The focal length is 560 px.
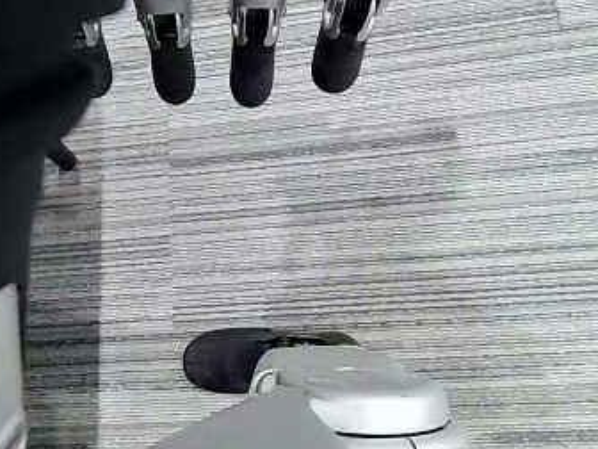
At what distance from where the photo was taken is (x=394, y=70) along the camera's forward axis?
646 millimetres

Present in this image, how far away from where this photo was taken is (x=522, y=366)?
0.582m

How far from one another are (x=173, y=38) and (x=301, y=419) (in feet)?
0.472

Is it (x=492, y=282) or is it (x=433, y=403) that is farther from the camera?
(x=492, y=282)

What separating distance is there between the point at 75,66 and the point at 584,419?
0.618 metres

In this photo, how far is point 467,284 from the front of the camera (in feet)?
1.958

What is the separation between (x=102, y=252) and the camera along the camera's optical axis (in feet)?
1.956

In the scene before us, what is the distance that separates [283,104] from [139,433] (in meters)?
0.385

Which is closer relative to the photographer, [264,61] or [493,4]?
[264,61]

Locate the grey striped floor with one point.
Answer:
(550, 125)

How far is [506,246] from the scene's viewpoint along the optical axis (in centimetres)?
60.6

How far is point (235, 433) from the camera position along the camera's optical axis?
0.603ft

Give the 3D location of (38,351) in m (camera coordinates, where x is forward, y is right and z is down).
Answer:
(0.573, -0.282, 0.139)

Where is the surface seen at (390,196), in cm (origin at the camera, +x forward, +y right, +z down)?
(61.5, 9.3, -2.9)

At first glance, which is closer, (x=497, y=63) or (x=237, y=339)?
(x=237, y=339)

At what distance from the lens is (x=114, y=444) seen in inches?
21.79

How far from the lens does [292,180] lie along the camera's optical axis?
0.616 metres

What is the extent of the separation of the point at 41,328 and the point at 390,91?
46.1 centimetres
